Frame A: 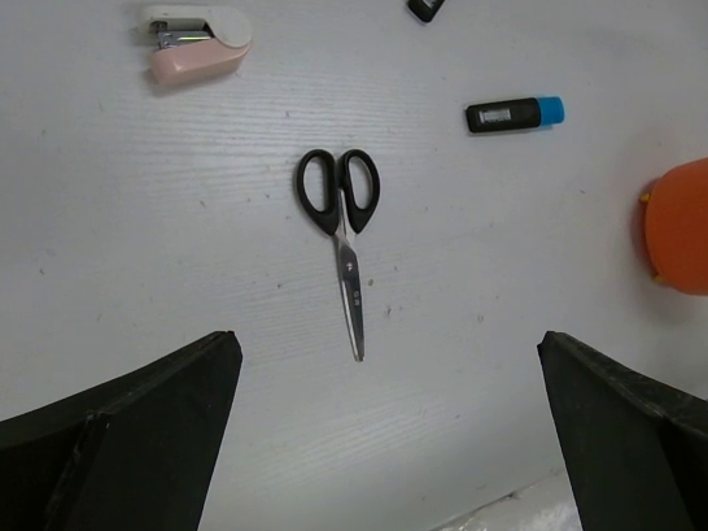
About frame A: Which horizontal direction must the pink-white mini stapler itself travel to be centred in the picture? right
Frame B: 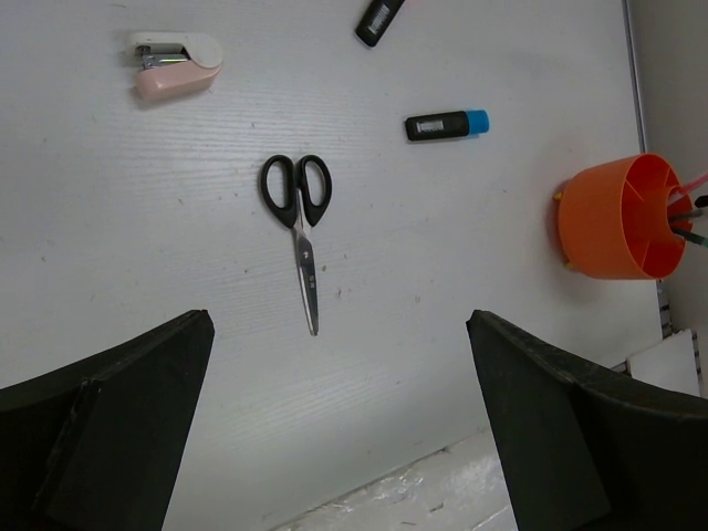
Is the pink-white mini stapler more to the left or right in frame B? left
